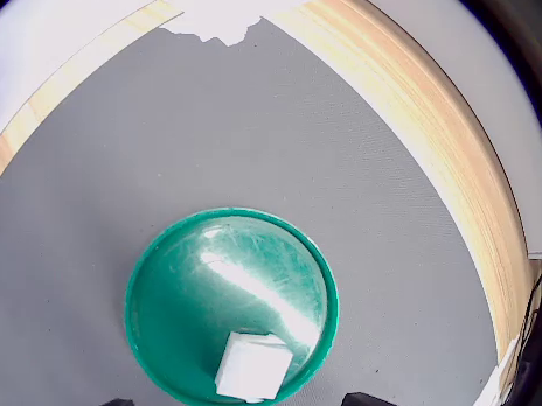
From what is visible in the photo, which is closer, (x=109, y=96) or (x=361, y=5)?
(x=109, y=96)

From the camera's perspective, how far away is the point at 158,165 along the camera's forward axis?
132 millimetres

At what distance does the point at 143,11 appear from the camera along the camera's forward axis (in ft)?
0.48

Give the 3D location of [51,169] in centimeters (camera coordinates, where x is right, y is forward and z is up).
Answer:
(-10.2, 12.4, 1.9)

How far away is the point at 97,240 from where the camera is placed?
0.404 feet

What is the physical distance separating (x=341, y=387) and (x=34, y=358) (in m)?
0.16

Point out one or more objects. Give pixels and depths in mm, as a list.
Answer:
- terminal (252,365): 112 mm
- lid (207,284): 124 mm

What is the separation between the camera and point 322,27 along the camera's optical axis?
0.16 meters

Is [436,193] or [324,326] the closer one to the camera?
[324,326]

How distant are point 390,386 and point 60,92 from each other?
236 millimetres

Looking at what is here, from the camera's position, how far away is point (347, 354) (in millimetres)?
131

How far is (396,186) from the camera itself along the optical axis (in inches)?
5.77

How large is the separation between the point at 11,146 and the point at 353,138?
0.18 m

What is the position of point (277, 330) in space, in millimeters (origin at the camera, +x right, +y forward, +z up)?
(3, 125, -51)

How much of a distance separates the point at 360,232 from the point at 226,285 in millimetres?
62

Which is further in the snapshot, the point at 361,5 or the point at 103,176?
the point at 361,5

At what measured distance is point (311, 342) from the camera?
12.6cm

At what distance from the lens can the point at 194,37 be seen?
5.73 inches
